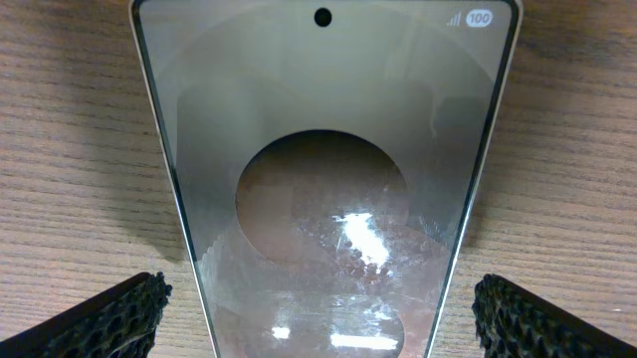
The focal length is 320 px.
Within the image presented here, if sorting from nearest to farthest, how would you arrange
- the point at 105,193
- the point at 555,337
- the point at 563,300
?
1. the point at 555,337
2. the point at 105,193
3. the point at 563,300

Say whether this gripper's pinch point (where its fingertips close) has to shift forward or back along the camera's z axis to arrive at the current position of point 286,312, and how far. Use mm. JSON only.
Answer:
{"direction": "forward", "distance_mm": 19}

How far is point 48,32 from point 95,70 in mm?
11

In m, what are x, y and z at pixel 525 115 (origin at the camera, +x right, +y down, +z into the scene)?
(0.052, -0.016, 0.083)

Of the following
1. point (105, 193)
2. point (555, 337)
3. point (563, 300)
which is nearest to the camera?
point (555, 337)

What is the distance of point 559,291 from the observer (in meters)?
0.113

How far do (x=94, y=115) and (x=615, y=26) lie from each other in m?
0.127

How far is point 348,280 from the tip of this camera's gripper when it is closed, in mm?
15

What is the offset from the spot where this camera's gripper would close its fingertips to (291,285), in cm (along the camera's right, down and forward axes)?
(-0.9, 0.2, 1.3)

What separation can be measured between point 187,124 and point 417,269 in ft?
0.267

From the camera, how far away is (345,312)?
11.5 centimetres

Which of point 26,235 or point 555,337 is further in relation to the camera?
point 26,235

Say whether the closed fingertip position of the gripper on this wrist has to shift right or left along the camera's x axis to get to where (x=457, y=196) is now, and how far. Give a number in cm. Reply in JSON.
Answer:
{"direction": "right", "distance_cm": 4.0}

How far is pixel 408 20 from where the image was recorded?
0.069m

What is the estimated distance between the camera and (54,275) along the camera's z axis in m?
0.108

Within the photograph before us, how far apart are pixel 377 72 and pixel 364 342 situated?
10.0 cm

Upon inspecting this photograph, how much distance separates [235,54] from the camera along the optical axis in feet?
0.239

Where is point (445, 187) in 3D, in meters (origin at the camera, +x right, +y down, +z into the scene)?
(0.035, 0.002, 0.090)

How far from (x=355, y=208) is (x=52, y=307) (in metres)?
0.116

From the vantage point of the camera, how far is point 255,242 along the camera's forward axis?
99 millimetres

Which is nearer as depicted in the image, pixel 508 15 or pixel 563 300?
pixel 508 15

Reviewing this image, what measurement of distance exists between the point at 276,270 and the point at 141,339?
4.1 centimetres

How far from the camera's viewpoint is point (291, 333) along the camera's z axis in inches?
4.72

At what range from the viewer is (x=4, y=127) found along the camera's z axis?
0.083m

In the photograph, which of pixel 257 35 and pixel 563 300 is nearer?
pixel 257 35

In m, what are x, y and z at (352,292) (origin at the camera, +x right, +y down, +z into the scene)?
(0.011, 0.039, 0.110)

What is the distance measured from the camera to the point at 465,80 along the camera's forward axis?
0.248ft
